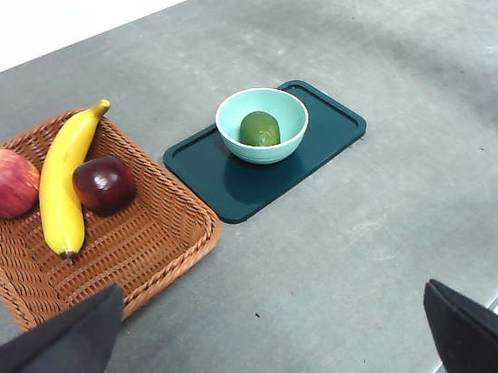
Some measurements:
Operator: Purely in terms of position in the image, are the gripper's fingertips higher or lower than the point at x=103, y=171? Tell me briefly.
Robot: The gripper's fingertips are lower in the image.
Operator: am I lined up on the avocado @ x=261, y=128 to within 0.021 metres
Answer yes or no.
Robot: No
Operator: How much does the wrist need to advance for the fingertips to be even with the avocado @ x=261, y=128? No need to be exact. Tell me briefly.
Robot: Still 0.41 metres.
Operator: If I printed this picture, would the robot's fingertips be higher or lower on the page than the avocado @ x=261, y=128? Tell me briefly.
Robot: In the picture, the robot's fingertips appear lower than the avocado @ x=261, y=128.
